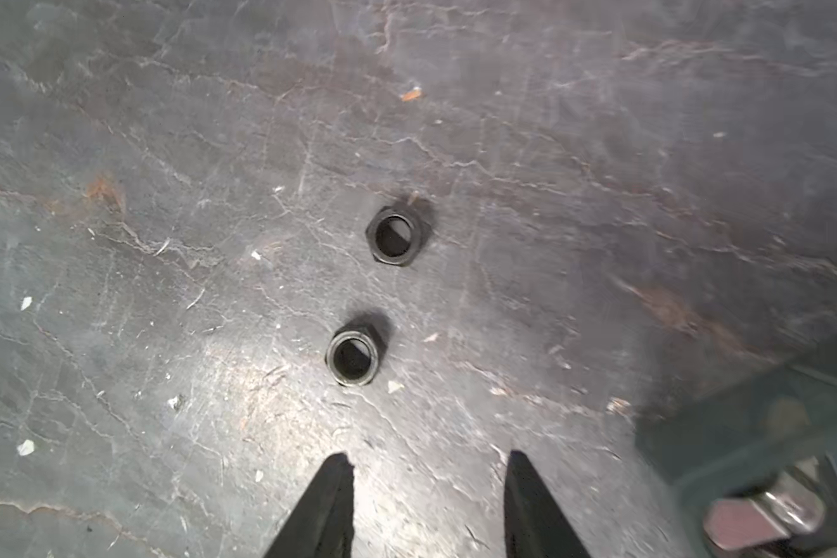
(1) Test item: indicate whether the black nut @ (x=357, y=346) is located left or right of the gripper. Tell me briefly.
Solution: Left, judging by the image.
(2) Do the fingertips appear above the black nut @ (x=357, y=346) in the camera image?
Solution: Nope.
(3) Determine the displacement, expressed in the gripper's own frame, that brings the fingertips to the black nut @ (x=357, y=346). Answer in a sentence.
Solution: The gripper should go 3.0 centimetres left, 2.2 centimetres down and 7.4 centimetres forward.
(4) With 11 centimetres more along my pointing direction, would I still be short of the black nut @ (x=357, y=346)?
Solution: Nope
